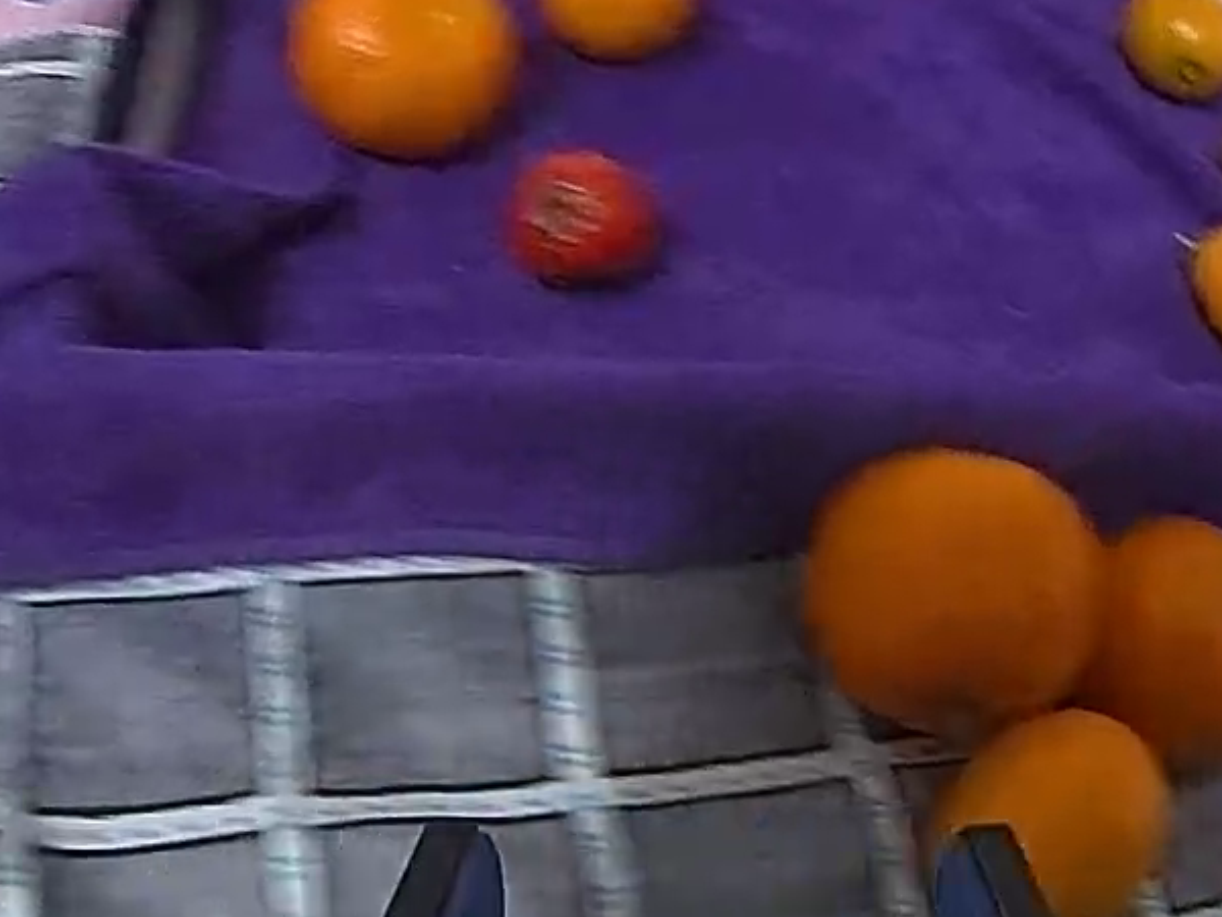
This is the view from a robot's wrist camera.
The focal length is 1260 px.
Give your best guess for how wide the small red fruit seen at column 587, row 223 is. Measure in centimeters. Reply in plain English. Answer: 2.5 centimetres, roughly.
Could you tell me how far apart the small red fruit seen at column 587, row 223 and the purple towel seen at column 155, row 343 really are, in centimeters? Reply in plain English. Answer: Around 7.4 centimetres.
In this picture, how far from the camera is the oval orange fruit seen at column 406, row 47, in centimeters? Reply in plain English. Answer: Around 20.3 centimetres.
